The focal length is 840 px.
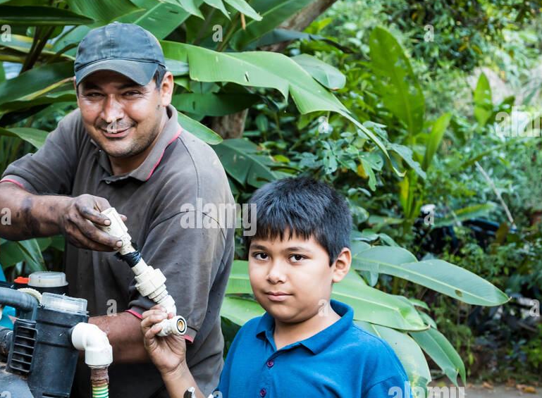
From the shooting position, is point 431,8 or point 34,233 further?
point 431,8

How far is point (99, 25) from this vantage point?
3.39 meters

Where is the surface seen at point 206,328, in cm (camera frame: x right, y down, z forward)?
(-17, 34, 217)

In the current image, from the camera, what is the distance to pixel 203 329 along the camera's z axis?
216 centimetres

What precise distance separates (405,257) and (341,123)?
1217mm

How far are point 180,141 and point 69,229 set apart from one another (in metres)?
0.41

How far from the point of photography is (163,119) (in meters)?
2.21

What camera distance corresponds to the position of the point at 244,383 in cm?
179

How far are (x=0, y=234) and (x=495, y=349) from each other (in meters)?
5.92

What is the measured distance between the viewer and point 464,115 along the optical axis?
11320mm

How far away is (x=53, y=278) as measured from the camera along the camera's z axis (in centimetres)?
199

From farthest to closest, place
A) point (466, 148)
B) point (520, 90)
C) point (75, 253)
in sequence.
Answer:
1. point (520, 90)
2. point (466, 148)
3. point (75, 253)

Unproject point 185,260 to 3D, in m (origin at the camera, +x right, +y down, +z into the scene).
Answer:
(-0.20, 0.15, 1.98)

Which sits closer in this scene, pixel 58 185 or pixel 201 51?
pixel 58 185

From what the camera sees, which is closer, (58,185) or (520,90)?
(58,185)

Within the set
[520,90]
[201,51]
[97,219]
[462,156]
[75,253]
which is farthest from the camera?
[520,90]

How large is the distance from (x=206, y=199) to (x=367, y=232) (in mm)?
2717

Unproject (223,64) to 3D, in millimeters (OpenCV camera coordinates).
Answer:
(-173, -489, 3107)

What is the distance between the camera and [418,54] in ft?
30.8

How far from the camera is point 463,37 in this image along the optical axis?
275 inches

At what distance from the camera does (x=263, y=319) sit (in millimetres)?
1873

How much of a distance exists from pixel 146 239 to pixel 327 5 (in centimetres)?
303

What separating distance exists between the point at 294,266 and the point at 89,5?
5.96 ft
